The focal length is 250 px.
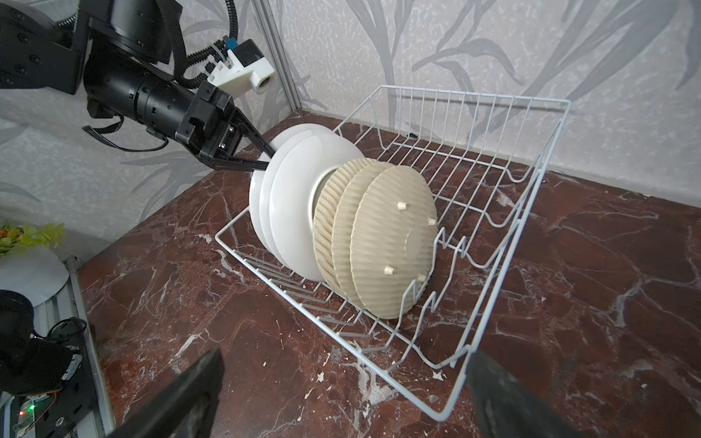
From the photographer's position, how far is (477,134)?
0.530 meters

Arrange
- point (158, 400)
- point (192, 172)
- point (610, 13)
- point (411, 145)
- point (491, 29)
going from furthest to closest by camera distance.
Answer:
1. point (192, 172)
2. point (411, 145)
3. point (491, 29)
4. point (610, 13)
5. point (158, 400)

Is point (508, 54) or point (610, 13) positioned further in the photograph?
point (508, 54)

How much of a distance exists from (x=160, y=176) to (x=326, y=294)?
604 millimetres

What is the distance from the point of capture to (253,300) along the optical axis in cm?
40.8

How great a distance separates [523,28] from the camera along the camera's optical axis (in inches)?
15.26

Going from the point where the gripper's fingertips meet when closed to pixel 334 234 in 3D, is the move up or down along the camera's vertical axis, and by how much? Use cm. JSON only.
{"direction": "up", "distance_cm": 3.6}

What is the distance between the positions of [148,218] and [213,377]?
70.1cm

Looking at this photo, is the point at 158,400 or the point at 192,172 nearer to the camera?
the point at 158,400

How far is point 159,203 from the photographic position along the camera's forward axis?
701mm

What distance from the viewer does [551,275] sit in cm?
33.3

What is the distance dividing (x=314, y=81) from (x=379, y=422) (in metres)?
0.795

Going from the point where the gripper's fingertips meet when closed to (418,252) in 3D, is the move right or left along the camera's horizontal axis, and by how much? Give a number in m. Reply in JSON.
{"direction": "right", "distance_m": 0.096}

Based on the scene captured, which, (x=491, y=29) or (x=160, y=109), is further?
(x=491, y=29)

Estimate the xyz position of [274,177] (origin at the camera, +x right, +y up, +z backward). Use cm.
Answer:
(-8.6, 5.1, -30.9)

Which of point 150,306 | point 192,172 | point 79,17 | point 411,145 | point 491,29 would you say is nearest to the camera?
point 79,17

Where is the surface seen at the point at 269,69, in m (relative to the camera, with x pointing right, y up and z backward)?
(-0.091, 0.176, -0.307)

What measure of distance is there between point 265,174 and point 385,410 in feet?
0.974

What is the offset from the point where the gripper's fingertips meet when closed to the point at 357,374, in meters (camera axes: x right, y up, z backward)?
(0.018, -0.129, -0.214)

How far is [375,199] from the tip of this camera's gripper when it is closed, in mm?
192

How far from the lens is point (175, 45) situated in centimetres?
26.3

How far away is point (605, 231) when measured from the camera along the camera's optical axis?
1.162 ft

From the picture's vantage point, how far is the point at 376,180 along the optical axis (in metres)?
0.274

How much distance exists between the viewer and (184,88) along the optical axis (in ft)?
0.928

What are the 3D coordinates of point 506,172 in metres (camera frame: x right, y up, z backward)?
(0.304, 0.083, -0.455)

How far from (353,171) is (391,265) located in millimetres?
113

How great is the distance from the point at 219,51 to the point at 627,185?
0.635 m
